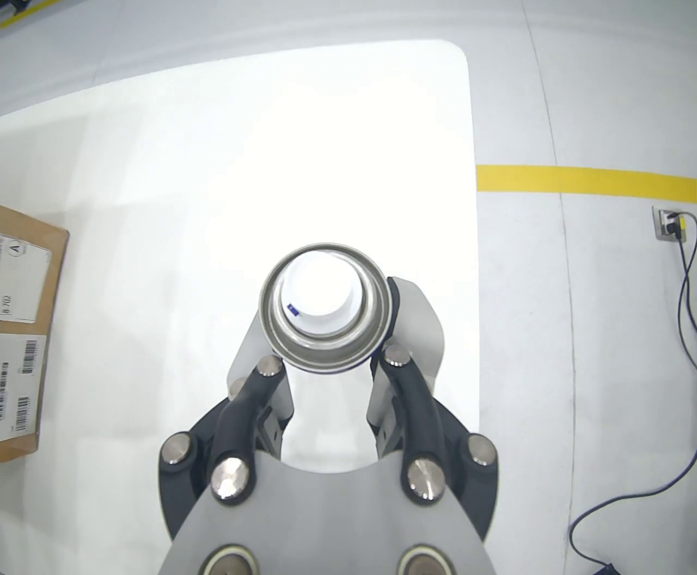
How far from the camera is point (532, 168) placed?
81.9cm

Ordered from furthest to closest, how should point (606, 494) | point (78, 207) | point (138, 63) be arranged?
point (138, 63), point (606, 494), point (78, 207)

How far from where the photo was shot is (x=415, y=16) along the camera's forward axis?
39.87 inches

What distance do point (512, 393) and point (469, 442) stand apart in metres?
0.81

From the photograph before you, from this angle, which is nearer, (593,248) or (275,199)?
(275,199)

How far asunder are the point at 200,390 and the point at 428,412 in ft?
0.69

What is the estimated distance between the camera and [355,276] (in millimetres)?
88

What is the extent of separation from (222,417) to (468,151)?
254 mm

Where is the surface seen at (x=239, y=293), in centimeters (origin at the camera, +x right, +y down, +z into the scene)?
(-8.8, 0.6, 22.6)

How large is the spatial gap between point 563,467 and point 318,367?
94.7cm

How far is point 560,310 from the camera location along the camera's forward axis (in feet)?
2.39

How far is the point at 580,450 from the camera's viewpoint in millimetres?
661

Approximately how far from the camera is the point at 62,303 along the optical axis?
0.25 metres

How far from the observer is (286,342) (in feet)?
0.29

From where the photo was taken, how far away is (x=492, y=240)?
791mm

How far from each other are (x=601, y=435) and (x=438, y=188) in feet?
2.97

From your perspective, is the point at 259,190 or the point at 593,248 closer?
the point at 259,190

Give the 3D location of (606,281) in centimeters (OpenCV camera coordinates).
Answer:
(78.1, -1.9, 72.6)

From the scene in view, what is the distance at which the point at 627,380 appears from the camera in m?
0.67

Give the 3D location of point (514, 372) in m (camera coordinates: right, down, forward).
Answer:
(0.479, 0.236, 0.717)

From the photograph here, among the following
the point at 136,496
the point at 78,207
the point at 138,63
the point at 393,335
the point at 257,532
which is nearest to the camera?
the point at 257,532

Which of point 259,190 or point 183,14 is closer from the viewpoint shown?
point 259,190

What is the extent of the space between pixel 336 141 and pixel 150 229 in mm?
194
